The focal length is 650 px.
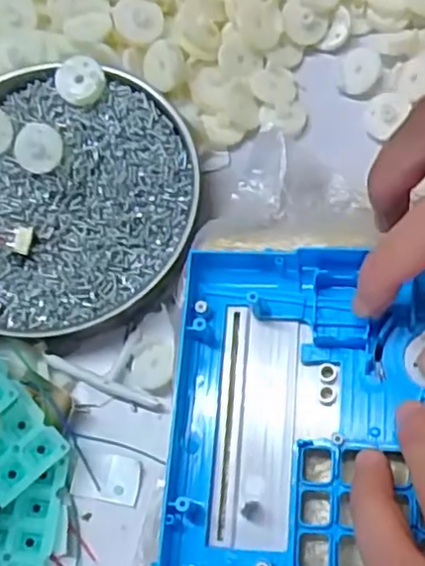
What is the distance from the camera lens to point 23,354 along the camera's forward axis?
0.30 metres

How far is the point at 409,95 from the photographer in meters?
0.32

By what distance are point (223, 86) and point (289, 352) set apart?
0.479 feet

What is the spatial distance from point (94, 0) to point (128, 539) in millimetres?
260

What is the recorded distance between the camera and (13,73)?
346mm

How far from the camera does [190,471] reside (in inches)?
9.72

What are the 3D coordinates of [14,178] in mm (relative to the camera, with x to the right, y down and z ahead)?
(-94, -49, 339)

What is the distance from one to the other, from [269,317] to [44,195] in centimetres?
13.6

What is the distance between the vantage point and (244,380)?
262mm

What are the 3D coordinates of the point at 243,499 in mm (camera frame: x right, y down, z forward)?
(12, 83, 242)

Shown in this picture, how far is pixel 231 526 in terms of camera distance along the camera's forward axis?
0.24 metres

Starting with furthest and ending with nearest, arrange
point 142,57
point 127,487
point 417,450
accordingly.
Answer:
point 142,57, point 127,487, point 417,450

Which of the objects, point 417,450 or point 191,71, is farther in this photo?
point 191,71

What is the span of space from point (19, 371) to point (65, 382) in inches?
0.81

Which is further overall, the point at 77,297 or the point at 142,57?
the point at 142,57

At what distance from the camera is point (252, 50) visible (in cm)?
33.7

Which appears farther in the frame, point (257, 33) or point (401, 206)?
point (257, 33)

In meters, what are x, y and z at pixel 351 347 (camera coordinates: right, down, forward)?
(0.055, 0.026, 0.253)

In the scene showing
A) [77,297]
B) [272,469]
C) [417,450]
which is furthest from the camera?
[77,297]

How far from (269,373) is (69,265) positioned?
11.7cm

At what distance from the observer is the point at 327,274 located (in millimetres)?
260

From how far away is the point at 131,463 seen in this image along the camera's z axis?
0.938ft

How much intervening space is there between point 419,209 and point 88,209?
176mm
